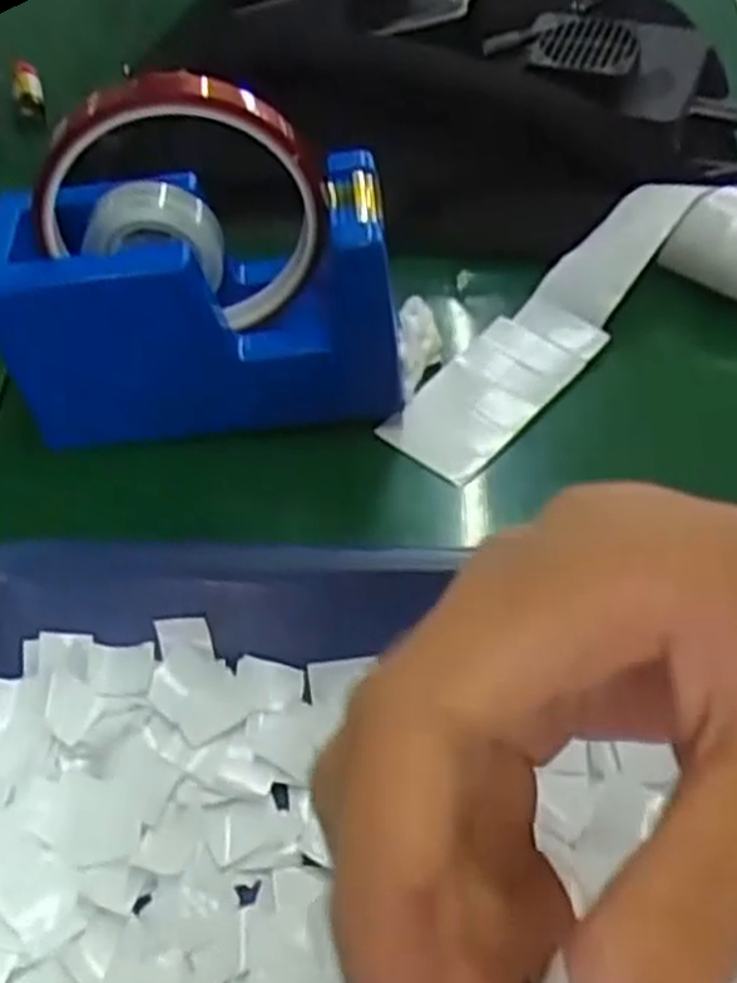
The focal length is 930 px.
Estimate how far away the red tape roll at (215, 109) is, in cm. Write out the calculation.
Edge pixels: (50, 140), (320, 248)
Physical size: about 9.0 cm
Size in pixels = sqrt((320 - 50)^2 + (248 - 140)^2) = 291 px
Distance from the camera = focal length * physical size / size in pixels = 930 * 9.0 / 291 = 28.8 cm
